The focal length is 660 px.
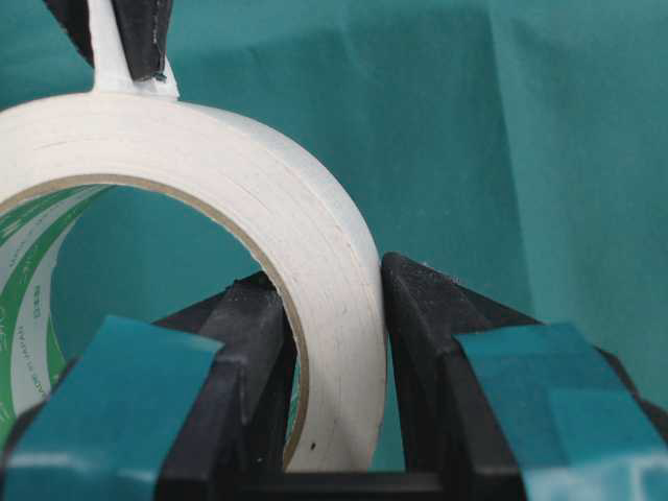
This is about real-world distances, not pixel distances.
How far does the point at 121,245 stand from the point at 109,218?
0.049ft

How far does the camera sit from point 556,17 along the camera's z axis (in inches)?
12.30

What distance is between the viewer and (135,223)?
334 mm

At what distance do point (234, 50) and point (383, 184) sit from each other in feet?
0.316

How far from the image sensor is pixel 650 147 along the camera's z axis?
12.53 inches

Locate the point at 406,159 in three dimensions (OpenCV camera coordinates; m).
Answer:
(0.040, -0.041, 0.323)

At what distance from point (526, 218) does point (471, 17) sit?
0.099 metres

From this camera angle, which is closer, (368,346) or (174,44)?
(368,346)

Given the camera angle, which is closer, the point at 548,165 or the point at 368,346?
the point at 368,346

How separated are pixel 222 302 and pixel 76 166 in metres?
0.033

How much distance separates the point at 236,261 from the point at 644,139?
0.206 metres

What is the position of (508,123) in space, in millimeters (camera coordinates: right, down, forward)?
(89, -58, 319)

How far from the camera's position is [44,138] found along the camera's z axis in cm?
11.0

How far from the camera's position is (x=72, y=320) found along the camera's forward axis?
0.339 metres

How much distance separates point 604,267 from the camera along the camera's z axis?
325mm

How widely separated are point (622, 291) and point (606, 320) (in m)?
0.016

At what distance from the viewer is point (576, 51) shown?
0.314 m

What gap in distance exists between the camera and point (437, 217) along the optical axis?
0.326 meters

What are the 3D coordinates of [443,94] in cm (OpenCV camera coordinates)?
(5.7, -7.1, 31.8)

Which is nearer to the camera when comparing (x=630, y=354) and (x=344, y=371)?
(x=344, y=371)

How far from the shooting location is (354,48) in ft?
1.044
